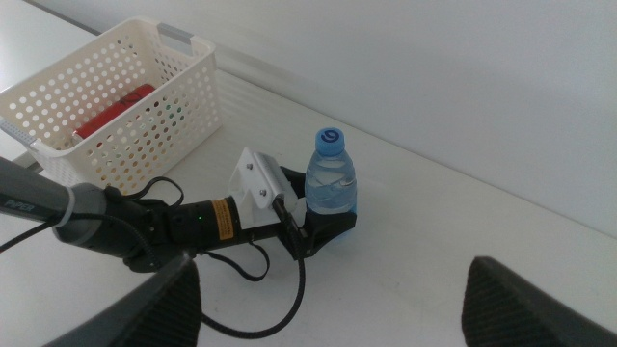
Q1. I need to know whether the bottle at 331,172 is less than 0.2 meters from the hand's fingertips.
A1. no

